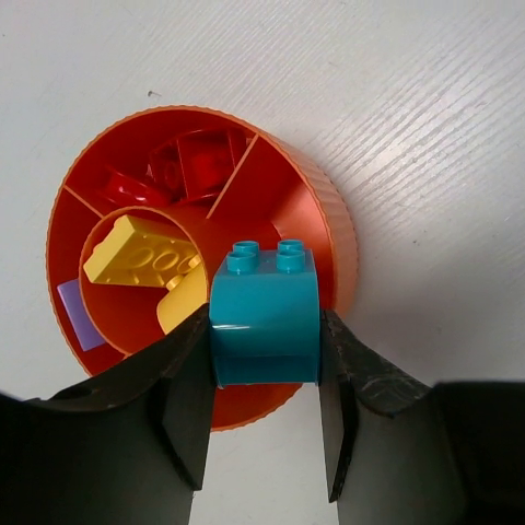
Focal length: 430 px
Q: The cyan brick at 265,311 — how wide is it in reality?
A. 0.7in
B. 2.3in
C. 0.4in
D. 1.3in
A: D.
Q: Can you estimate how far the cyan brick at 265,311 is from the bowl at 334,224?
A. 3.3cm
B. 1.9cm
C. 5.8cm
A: C.
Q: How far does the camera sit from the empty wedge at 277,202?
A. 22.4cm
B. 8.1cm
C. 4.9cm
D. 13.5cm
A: A.
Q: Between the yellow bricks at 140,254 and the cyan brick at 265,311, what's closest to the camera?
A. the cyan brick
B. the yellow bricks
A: A.
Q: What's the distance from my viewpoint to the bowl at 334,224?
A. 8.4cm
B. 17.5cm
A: B.
